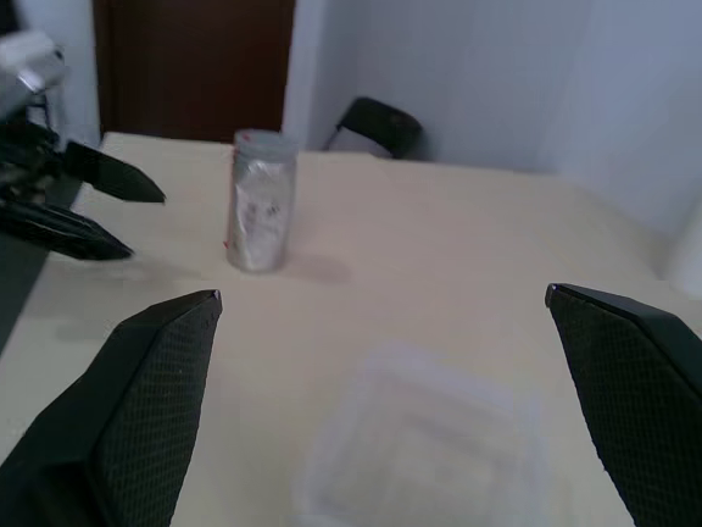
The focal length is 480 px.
**How far into the scene is point column 652, row 354, counting from the camera? Give it in cm.**
~6.9 cm

**What's the camera's distance to point column 273, row 150? Give it in cm.**
~37.0 cm

**i need the depth for point column 622, row 392
Give it in cm.**
~7.6 cm

